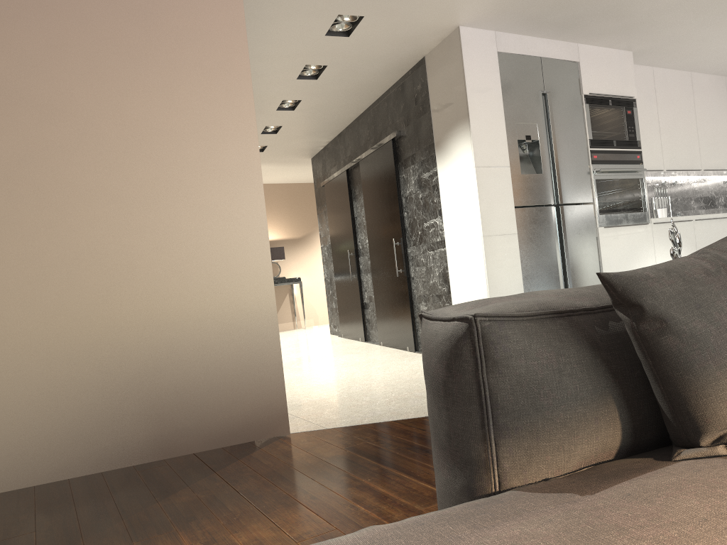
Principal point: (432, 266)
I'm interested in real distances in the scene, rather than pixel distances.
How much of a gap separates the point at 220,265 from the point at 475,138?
7.18 feet

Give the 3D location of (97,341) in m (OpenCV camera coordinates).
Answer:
(-1.55, 0.35, 2.89)

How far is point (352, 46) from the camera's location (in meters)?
4.72

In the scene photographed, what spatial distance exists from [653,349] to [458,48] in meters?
3.96

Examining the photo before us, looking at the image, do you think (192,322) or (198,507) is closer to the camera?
(198,507)

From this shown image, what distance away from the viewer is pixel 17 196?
2.79 m

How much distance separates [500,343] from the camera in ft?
3.54

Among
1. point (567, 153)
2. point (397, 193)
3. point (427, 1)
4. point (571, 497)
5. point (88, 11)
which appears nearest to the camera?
point (571, 497)

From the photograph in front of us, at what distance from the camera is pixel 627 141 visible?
5.49 m

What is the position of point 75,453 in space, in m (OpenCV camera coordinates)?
(-1.62, 0.85, 2.83)

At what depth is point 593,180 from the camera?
17.1 feet

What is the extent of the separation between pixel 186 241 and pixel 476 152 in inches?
88.5

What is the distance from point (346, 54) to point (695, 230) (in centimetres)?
357

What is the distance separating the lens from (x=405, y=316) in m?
5.96

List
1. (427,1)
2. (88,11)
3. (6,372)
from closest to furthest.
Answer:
(6,372)
(88,11)
(427,1)

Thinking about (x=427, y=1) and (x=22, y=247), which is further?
(x=427, y=1)

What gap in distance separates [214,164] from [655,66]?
4.66m

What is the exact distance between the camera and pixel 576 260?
5.03 meters

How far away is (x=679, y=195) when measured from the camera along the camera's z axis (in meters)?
6.75

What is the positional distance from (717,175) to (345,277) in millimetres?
4507

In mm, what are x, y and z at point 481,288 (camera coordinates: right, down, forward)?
(366, 164, 4620)

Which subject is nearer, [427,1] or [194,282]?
[194,282]

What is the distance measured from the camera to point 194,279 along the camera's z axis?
121 inches
